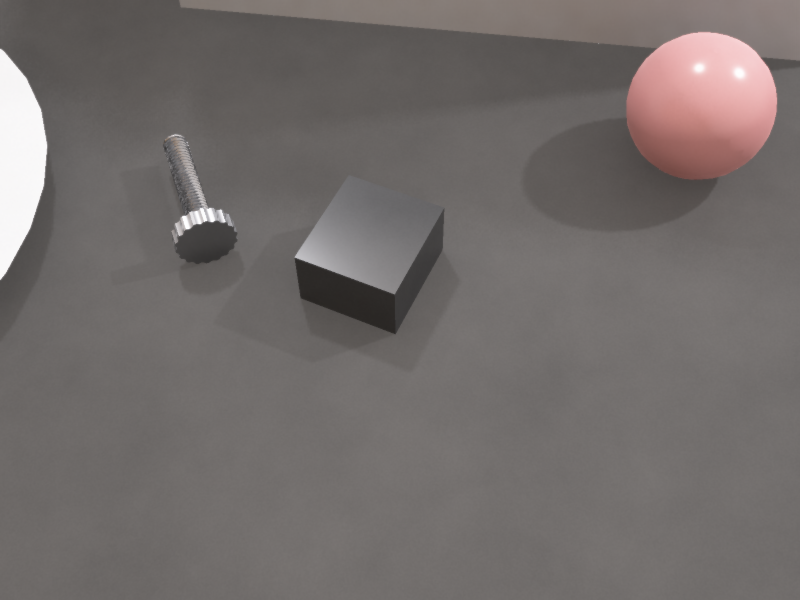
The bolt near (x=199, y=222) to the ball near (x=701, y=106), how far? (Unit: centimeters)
18.9

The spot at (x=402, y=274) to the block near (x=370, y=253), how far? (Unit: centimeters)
1.5

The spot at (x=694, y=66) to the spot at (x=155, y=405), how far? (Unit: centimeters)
23.1

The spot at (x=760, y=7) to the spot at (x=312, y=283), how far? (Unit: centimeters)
23.2

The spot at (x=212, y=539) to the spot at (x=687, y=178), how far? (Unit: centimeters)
22.7

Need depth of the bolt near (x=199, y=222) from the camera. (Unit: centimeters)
37.7

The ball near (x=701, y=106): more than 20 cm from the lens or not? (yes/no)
yes

